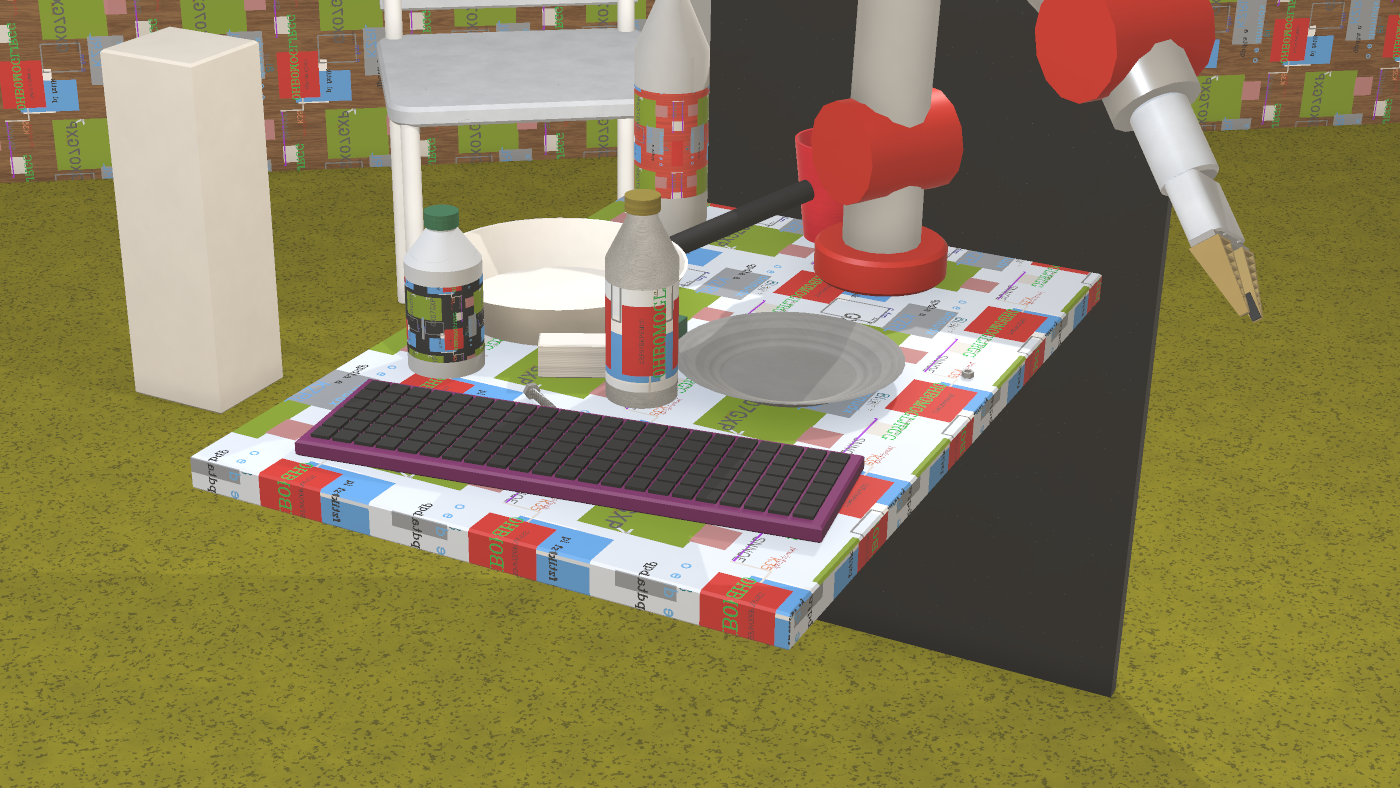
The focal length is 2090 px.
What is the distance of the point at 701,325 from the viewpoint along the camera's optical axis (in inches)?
73.53

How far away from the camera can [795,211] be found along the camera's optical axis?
7.954 ft

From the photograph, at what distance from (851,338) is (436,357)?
0.369 meters

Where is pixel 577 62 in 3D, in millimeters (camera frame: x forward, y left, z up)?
(3264, 192, 519)

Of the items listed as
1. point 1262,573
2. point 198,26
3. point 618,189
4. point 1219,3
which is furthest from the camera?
point 1219,3

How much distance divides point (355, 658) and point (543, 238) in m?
0.725

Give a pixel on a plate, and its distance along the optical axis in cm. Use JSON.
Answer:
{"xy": [789, 358], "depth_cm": 184.7}

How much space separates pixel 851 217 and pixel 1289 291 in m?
1.898

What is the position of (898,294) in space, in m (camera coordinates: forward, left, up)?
(1.992, -0.190, 0.095)

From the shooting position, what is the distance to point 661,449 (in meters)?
1.647

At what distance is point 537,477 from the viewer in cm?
160.5

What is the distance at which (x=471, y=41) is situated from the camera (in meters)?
3.367

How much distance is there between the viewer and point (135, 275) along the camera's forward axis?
3.117 metres

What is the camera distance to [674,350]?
175.2cm

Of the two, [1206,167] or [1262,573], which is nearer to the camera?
[1206,167]

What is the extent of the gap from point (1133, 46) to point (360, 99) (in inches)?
107.03

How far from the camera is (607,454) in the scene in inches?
64.45

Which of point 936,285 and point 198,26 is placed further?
point 198,26

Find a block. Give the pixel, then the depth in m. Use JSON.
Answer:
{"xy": [571, 355], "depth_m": 1.800}
